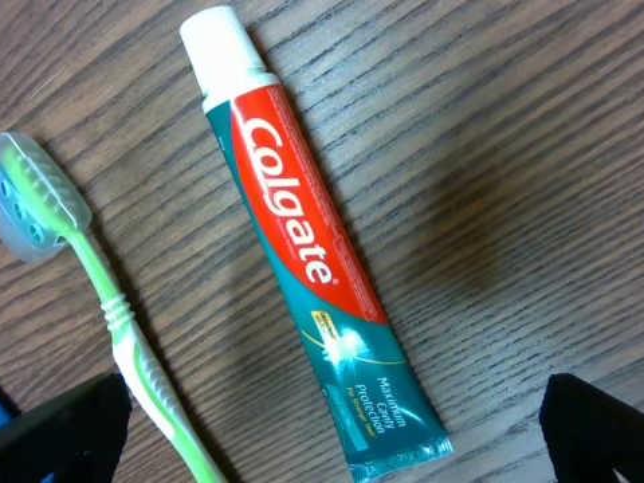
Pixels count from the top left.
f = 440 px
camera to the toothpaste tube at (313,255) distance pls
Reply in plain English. It's roughly 0.117m from the lens.
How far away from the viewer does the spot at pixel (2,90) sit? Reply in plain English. It's about 0.140m away.
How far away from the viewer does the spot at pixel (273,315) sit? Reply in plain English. About 0.142m.
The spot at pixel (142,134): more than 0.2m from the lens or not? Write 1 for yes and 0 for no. 0
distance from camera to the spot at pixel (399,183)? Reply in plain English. Estimated at 0.127m.
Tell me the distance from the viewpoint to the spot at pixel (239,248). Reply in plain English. Close to 0.139m.
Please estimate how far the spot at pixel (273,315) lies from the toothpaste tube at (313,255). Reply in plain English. The distance is about 0.035m.
